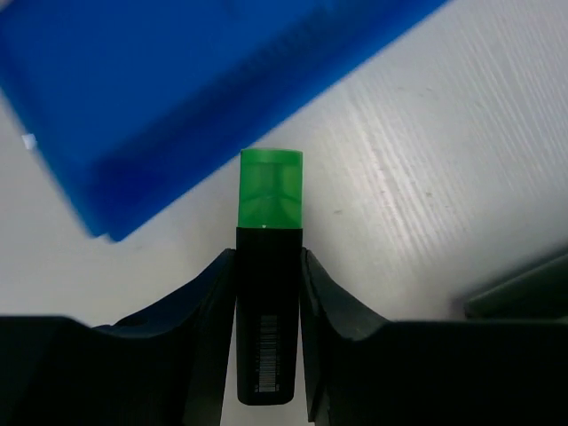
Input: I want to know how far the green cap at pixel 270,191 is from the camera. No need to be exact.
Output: 14 centimeters, roughly.
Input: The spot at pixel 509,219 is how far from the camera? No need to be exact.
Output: Roughly 23 centimeters.
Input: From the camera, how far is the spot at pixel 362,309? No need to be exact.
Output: The camera is 9 centimeters from the spot at pixel 362,309.
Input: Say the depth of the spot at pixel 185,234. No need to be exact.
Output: That's 26 centimeters.
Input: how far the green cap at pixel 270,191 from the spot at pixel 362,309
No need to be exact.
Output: About 7 centimeters, straight-line.
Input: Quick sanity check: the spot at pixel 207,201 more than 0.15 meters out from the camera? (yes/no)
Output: yes
